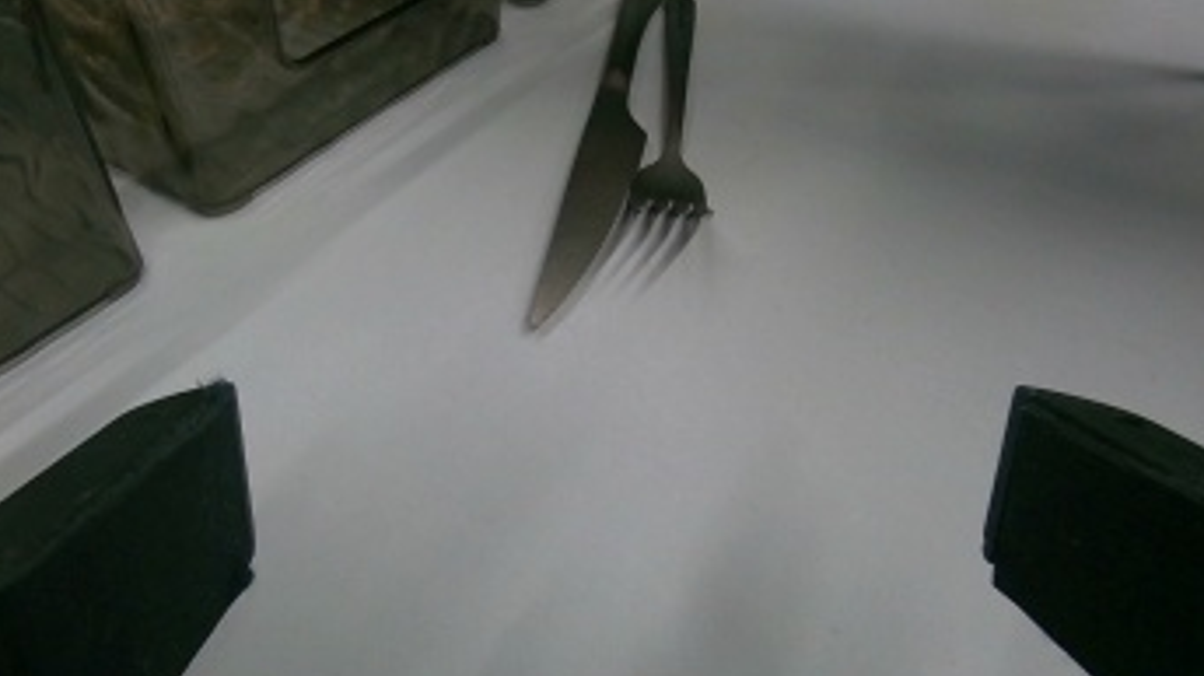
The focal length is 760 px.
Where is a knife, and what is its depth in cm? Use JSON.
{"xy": [614, 141], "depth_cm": 25.5}
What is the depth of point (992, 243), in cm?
23.8
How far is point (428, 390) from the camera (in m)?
0.185
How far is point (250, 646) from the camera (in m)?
0.142
